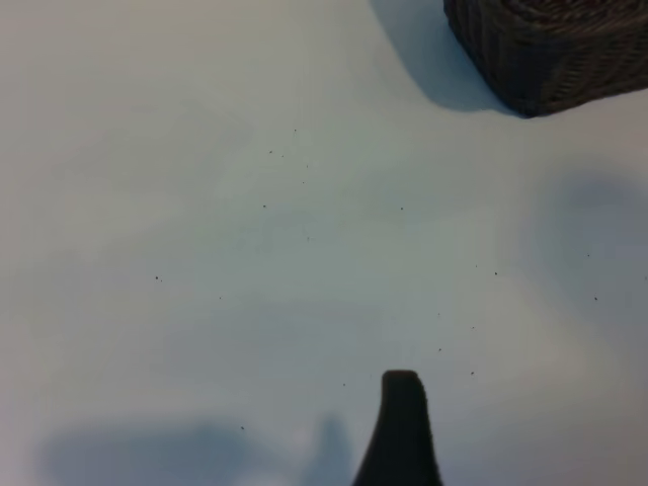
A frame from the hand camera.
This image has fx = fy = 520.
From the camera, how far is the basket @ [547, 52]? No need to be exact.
33 cm

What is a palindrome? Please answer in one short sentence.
A palindrome is a word or phrase that reads the same forwards and backwards.

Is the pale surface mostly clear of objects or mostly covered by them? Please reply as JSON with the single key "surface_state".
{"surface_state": "mostly clear"}

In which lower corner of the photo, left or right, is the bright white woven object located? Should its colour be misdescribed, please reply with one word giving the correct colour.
Black

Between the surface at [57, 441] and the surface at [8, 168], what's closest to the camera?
the surface at [57, 441]

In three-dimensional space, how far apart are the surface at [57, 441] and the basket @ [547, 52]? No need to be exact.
37 cm

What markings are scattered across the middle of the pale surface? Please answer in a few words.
Small dark specks

